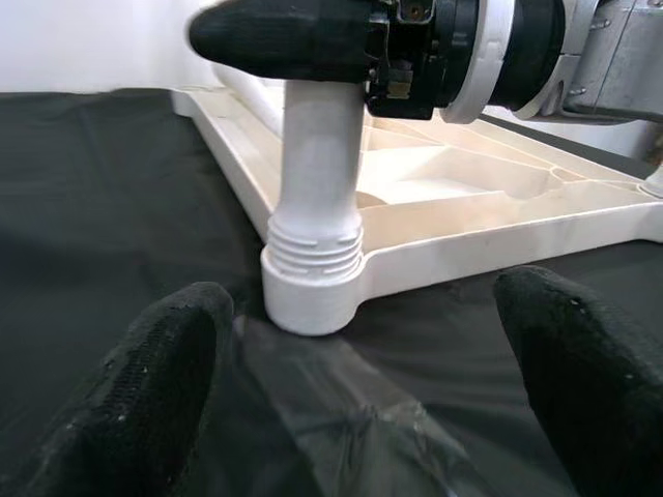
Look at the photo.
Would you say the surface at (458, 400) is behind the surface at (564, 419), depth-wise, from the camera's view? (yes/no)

yes

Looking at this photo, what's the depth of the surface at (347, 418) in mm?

181 mm

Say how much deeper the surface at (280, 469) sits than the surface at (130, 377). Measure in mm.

97 mm

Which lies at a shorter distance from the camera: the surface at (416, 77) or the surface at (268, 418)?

the surface at (416, 77)

